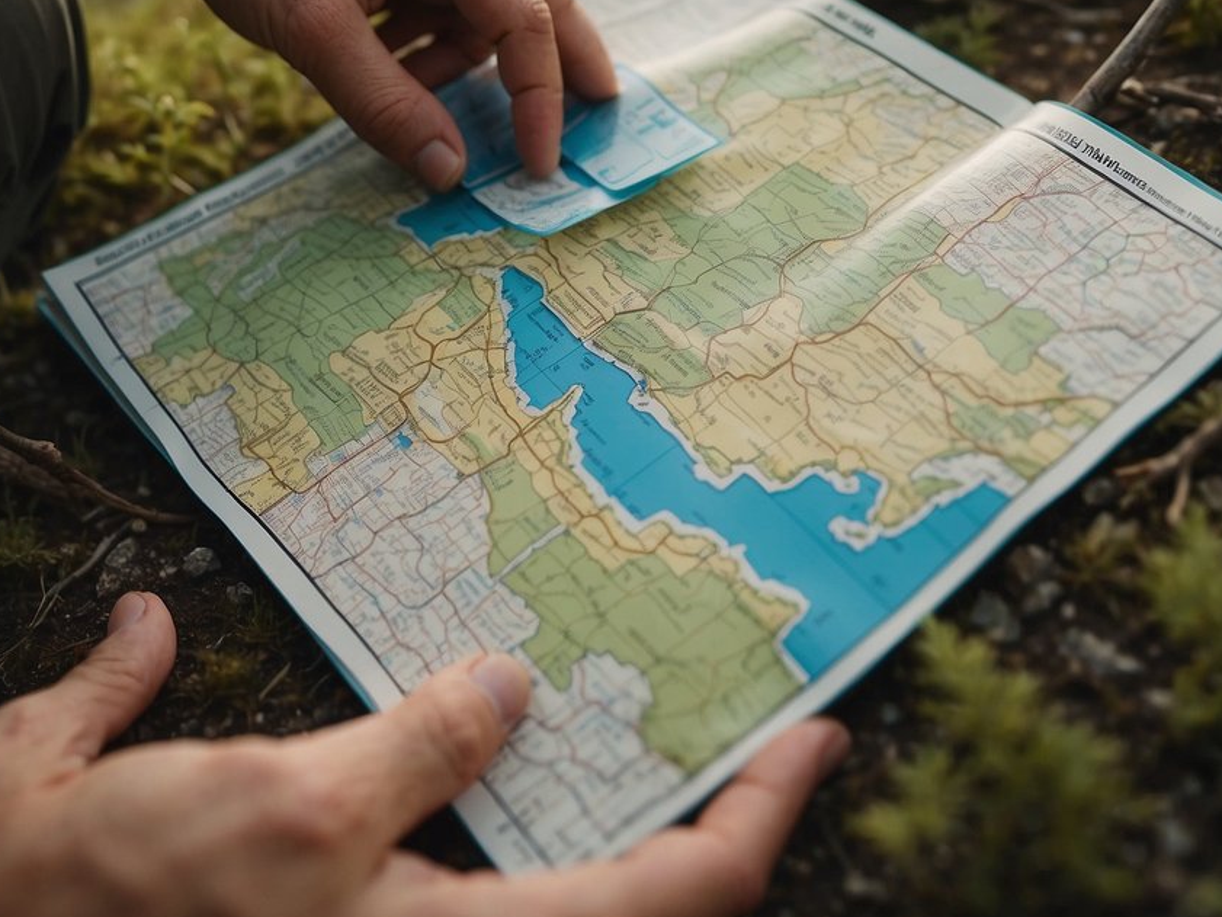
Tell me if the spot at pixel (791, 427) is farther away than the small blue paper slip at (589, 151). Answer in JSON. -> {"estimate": false}
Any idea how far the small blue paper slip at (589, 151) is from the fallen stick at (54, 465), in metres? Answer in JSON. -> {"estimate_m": 0.22}
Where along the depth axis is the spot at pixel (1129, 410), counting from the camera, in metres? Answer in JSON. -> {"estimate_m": 0.44}
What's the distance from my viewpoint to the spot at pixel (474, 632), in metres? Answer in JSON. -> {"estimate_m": 0.45}
